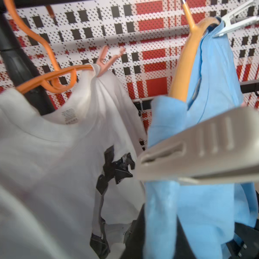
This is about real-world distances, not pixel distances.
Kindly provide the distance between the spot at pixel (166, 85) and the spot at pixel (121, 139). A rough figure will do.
The distance from the spot at pixel (166, 85) to the spot at pixel (121, 139) is 24 centimeters.

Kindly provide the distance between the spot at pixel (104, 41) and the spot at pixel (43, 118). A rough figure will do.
The distance from the spot at pixel (104, 41) to the spot at pixel (43, 118) is 31 centimeters.

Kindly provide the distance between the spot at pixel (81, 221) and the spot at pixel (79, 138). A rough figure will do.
The distance from the spot at pixel (81, 221) to the spot at pixel (79, 138) is 11 centimeters.

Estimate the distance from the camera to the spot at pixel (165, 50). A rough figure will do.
Looking through the camera, the spot at pixel (165, 50) is about 41 centimeters away.

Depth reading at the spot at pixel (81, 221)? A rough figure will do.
The spot at pixel (81, 221) appears at a camera distance of 23 centimeters.

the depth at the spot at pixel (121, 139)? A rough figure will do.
The camera sees the spot at pixel (121, 139) at a depth of 35 centimeters.

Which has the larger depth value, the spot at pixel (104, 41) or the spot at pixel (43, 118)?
Comparing the spot at pixel (104, 41) with the spot at pixel (43, 118), the object at greater depth is the spot at pixel (104, 41).

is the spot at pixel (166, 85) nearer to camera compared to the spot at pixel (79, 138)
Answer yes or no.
No.

